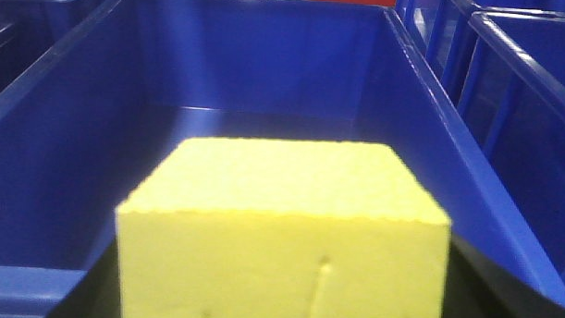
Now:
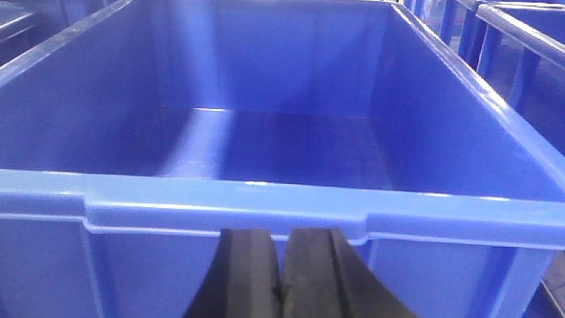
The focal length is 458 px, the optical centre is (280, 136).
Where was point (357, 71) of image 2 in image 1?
[346, 75]
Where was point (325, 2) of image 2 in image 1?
[316, 6]
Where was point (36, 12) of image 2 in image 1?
[17, 20]
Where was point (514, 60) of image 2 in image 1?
[503, 78]
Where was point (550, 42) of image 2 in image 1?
[537, 70]
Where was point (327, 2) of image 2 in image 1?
[319, 6]
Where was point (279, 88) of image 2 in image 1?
[268, 89]
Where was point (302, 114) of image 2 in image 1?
[290, 115]
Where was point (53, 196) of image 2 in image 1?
[34, 298]
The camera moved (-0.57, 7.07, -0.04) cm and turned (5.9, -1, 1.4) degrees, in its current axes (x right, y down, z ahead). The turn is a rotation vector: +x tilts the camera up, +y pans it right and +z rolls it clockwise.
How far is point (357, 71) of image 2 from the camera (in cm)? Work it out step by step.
Match in image 1: (346, 75)
Lens distortion: small
Corrected for the turn = (346, 75) rotated by (-5.9, 1, -1.4) degrees = (353, 121)
Disparity in y = 121 - 71 = 50 px
Pixels from centre = 121 - 136 = -15 px
Depth = (focal length * move down - pixels from centre * move ahead) / disparity = (458 * 7.07 - (-15) * (-0.04)) / 50 = (3238.06 - 0.6) / 50 = 3237.46 / 50 = 64.7 cm
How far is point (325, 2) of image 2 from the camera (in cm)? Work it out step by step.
Match in image 1: (316, 6)
Lens distortion: small
Corrected for the turn = (316, 6) rotated by (-5.9, 1, -1.4) degrees = (321, 55)
Disparity in y = 55 - 2 = 53 px
Pixels from centre = 55 - 136 = -81 px
Depth = (focal length * move down - pixels from centre * move ahead) / disparity = (458 * 7.07 - (-81) * (-0.04)) / 53 = (3238.06 - 3.24) / 53 = 3234.82 / 53 = 61.0 cm
